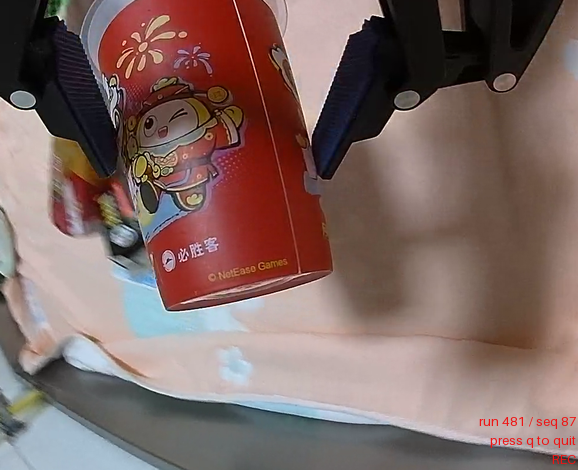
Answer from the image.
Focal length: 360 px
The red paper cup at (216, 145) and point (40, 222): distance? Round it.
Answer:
I'd say 56 centimeters.
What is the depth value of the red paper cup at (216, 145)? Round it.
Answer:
The red paper cup at (216, 145) sits about 9 centimeters away.
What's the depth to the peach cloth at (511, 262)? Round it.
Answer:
It's about 20 centimeters away.
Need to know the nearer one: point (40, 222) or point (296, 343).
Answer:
Point (296, 343) is closest.
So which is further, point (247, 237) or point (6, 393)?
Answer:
Looks like point (6, 393).
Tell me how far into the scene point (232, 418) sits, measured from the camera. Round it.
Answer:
I'd estimate 34 centimeters.
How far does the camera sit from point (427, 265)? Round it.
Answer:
23 centimeters or so.
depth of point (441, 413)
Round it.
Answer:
22 centimeters from the camera.
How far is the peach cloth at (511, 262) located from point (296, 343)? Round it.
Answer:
~18 centimeters
